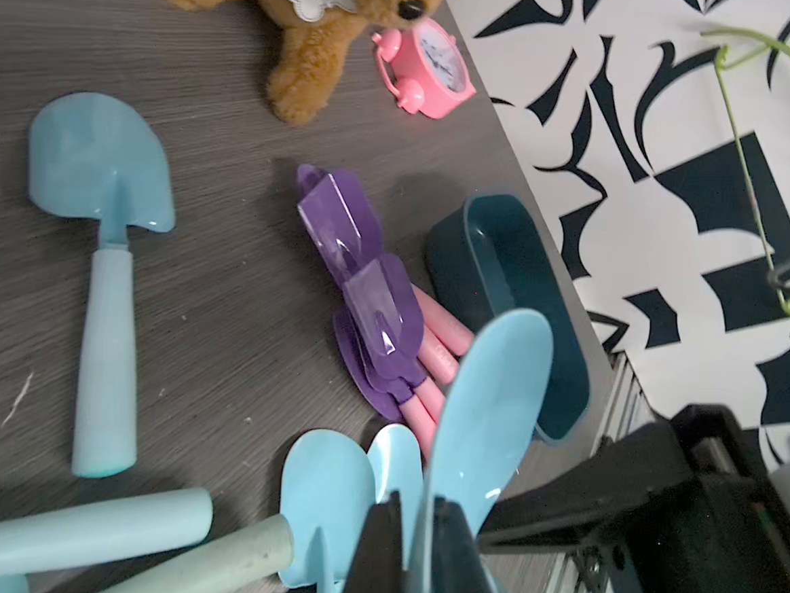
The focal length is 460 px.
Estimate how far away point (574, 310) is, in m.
0.724
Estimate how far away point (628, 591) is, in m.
0.163
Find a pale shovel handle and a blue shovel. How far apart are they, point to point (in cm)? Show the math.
Pale shovel handle: pixel (243, 556), depth ≈ 22.6 cm
Blue shovel: pixel (98, 166), depth ≈ 24.3 cm
Difference across the image ≈ 20.3 cm
Depth difference = 24.3 − 22.6 = 1.7 cm
Distance = √(difference across the image² + depth difference²) = √(20.3² + 1.7²) = 20.4 cm
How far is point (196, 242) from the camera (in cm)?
29.4
